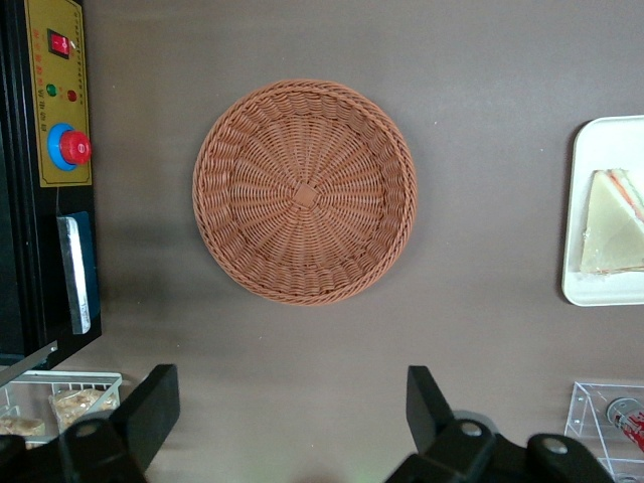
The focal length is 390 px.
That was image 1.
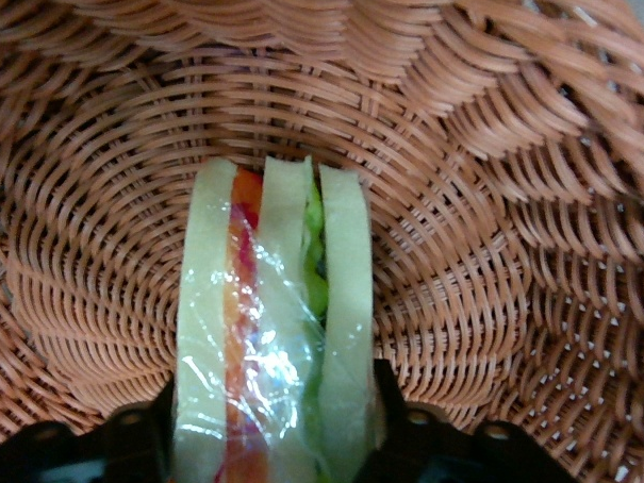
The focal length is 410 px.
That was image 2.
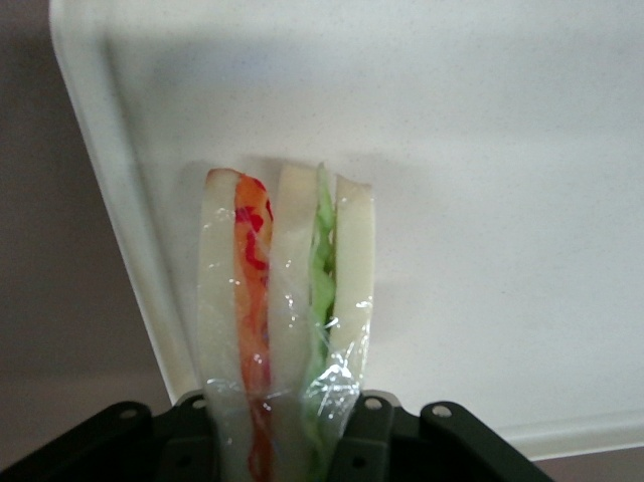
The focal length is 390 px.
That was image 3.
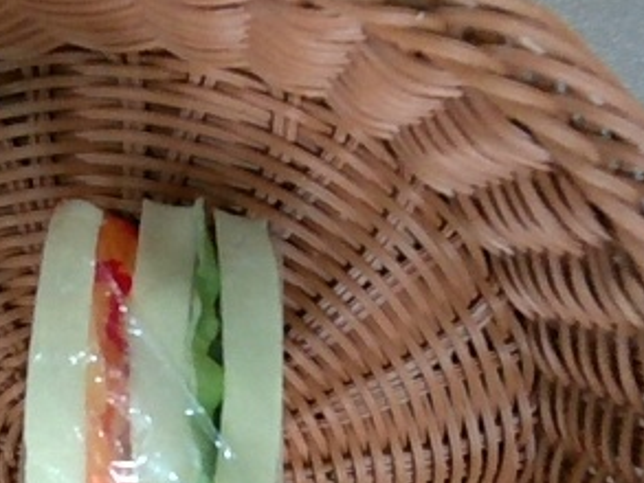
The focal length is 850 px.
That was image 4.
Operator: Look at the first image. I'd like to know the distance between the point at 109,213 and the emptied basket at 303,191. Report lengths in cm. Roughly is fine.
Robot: 29 cm.
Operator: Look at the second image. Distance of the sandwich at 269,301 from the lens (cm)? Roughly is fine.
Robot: 11 cm.
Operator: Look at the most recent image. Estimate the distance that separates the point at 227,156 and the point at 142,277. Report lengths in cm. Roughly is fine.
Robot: 4 cm.
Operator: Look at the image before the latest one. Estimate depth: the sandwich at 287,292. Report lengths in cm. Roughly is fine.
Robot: 11 cm.
